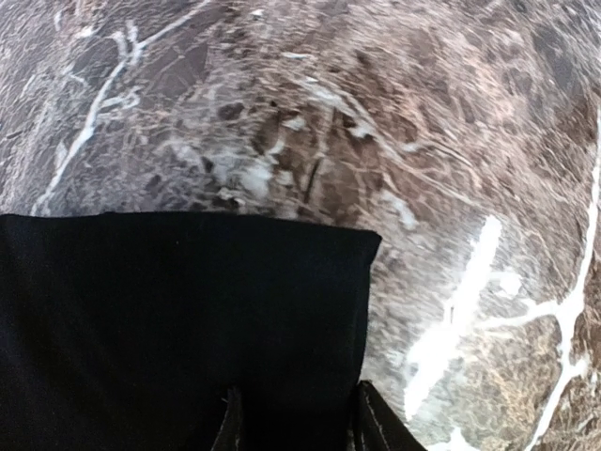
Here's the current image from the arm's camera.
Query: Tell me which of the surface at <97, 15> and the surface at <85, 312> is more distant from the lens.
Result: surface at <97, 15>
Query: What's the depth of the black cloth @ <169, 319> in this frame (centimeters)? Number only.
Result: 9.6
Query: I want to know how far the surface at <85, 312> is from the black cloth @ <169, 319>. Report lengths in centimeters. Number only.
Result: 3.8
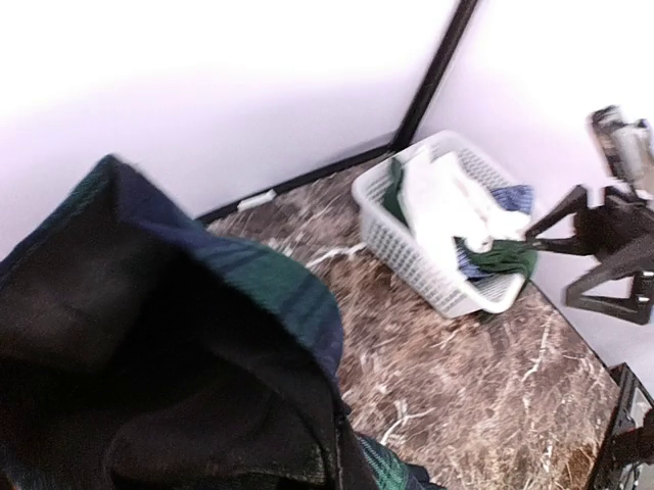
Query: Tell me which of the surface at <465, 473> and the surface at <294, 127> is more distant from the lens.
Result: surface at <294, 127>
Query: What's the depth of the surface at <267, 96> in this frame (centimeters)? Number only.
Result: 43.4
Query: I want to know how far the surface at <465, 473> is from the surface at <444, 240>. Report lengths in centimeters. Number only.
Result: 33.9
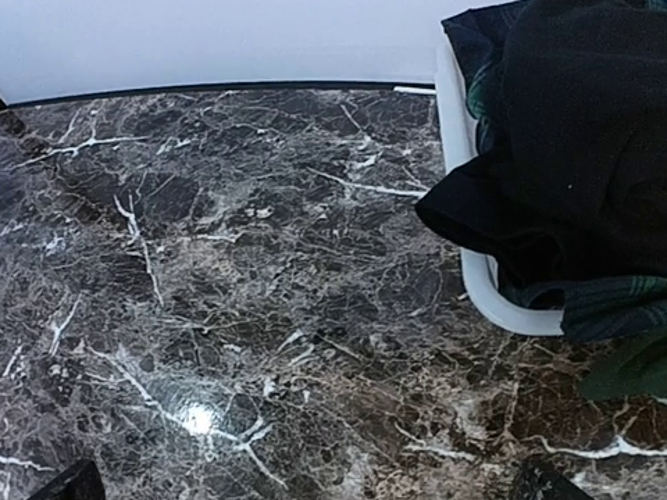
Query: Tell me which of the surface at <416, 110> and the surface at <619, 399> is more distant from the lens.
Result: surface at <416, 110>
Query: What's the depth of the surface at <109, 243> in this frame (centimeters)? Number only.
Result: 46.1
Query: I want to know how far the surface at <619, 399> is from the surface at <160, 253>. Report lengths in centimeters. Number only.
Result: 41.3
